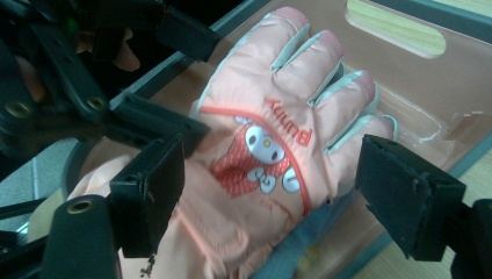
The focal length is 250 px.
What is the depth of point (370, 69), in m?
0.229
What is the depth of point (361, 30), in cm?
20.9
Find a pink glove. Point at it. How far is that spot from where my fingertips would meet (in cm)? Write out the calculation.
Where the fingertips would meet: at (265, 154), depth ≈ 11.2 cm
Pink glove: at (272, 164), depth ≈ 13.4 cm
Ahead = object depth − fingertip depth = 13.4 − 11.2 = 2.2 cm
Right of the fingertips ≈ 0.5 cm
Down from the fingertips ≈ 0.7 cm
Straight-line distance = √(ahead² + right² + down²) = √(2.2² + 0.5² + 0.7²) = 2.4 cm
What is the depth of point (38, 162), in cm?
142.8
